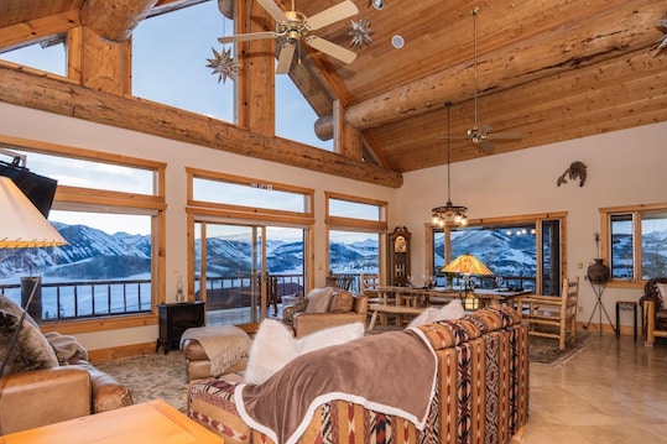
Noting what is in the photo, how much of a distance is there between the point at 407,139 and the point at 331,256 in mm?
3000

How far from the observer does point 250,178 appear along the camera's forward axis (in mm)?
6765

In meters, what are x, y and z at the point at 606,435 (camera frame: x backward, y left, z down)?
(-2.92, -1.99, 1.56)

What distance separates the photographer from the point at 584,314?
23.0ft

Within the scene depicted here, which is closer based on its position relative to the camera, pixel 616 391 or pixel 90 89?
pixel 616 391

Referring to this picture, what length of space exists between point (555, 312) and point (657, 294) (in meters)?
1.71

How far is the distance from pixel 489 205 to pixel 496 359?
622 cm

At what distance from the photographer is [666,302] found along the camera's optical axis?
18.4 feet

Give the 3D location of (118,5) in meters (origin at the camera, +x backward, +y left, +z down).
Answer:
(-4.54, 2.42, -2.43)

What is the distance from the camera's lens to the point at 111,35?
5152 mm

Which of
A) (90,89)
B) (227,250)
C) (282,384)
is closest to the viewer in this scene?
(282,384)

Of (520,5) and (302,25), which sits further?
(520,5)

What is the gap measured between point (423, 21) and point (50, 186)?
564 cm

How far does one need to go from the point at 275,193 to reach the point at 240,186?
71cm

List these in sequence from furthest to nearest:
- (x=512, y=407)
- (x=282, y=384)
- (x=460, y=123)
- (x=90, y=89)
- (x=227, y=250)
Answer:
(x=460, y=123) → (x=227, y=250) → (x=90, y=89) → (x=512, y=407) → (x=282, y=384)

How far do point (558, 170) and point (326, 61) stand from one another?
15.8ft

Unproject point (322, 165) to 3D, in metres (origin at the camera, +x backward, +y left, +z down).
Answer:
(-7.74, 0.21, -1.09)

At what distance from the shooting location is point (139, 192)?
5.57m

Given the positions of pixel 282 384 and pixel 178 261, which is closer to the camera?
pixel 282 384

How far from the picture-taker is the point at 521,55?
225 inches

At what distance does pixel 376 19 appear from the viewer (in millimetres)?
6657

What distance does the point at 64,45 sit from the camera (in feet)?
16.5

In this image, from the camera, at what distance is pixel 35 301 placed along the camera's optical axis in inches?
207
